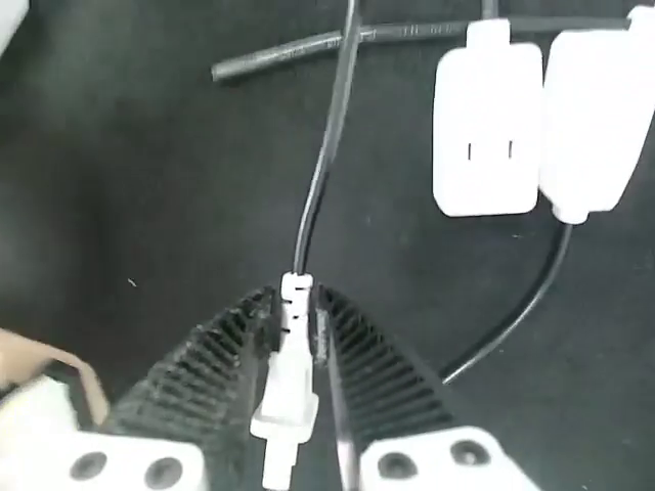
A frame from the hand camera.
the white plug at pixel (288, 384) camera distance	124 mm
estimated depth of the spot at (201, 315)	195 mm
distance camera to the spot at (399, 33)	150 mm
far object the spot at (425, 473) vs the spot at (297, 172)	the spot at (297, 172)
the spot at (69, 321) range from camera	200 mm
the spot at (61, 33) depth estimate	156 mm
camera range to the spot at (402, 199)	170 mm
